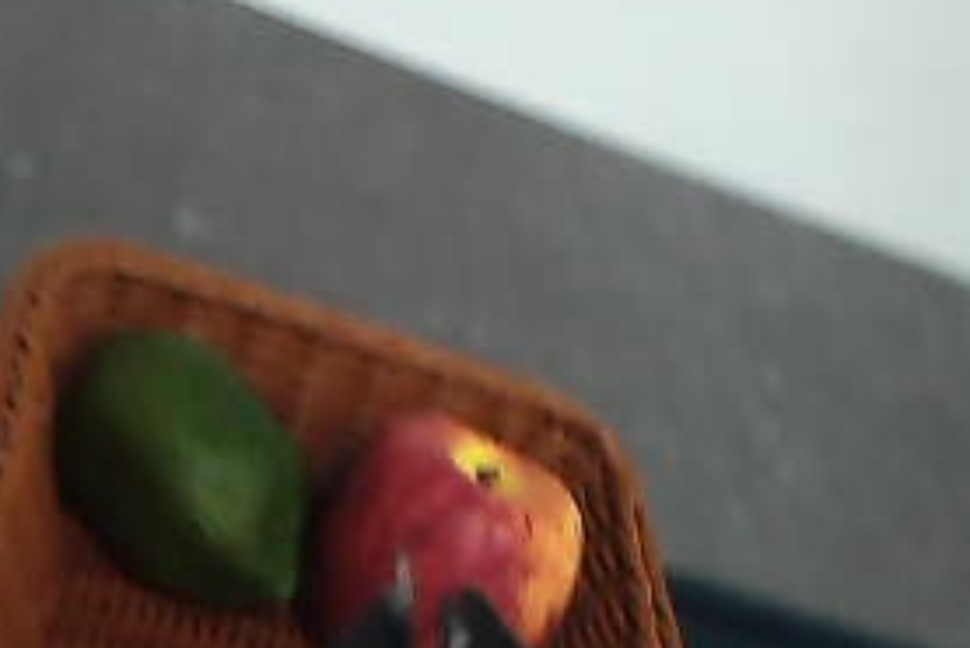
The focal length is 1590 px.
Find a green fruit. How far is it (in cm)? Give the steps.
Location: (190, 481)
Edge pixels: (182, 338), (182, 593)
Span in pixels = 593 - 338 = 255 px
Real span ≈ 6.8 cm
Distance from the camera = focal length · real span / span in pixels = 1590 · 6.8 / 255 = 42.4 cm
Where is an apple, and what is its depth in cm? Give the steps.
Location: (439, 499)
Edge pixels: (335, 502), (563, 616)
Span in pixels = √((563 - 335)² + (616 - 502)²) = 255 px
Real span ≈ 6.8 cm
Distance from the camera = focal length · real span / span in pixels = 1590 · 6.8 / 255 = 42.4 cm
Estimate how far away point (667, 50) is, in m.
0.796
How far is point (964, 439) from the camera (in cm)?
73.9
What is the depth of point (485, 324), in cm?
63.3
